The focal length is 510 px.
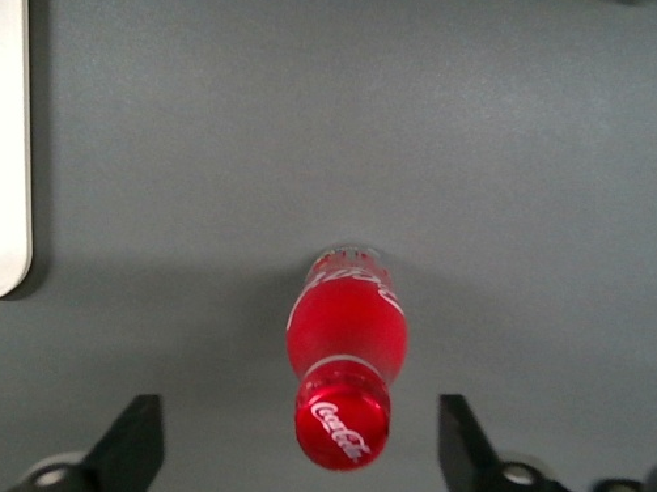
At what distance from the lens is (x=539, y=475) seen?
0.320ft

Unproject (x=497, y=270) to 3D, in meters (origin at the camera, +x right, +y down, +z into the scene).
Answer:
(0.107, 0.015, 0.319)

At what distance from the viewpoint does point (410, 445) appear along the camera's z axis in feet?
1.110

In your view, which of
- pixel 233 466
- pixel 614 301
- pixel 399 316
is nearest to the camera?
pixel 399 316

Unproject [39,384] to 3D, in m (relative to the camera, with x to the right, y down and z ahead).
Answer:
(-0.195, 0.093, 0.340)

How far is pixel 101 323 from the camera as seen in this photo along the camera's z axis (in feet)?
1.089

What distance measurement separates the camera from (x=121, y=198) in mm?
319

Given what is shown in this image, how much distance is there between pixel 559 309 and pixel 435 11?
0.659 feet

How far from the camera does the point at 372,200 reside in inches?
12.40

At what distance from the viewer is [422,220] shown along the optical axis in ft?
1.036

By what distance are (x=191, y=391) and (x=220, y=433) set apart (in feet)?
0.114

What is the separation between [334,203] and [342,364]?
17.0 cm

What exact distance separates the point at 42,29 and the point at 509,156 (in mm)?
299

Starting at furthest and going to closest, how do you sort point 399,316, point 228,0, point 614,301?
point 614,301
point 228,0
point 399,316

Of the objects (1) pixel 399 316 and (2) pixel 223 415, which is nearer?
(1) pixel 399 316

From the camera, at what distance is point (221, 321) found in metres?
0.329

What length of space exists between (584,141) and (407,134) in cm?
10.8

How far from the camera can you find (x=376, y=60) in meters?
0.302

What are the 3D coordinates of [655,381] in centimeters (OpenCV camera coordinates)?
(21.2, 8.8, 32.7)

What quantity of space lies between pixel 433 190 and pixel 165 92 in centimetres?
17.7

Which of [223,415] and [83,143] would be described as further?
[223,415]

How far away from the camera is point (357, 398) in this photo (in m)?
0.147

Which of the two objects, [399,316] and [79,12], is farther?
[79,12]
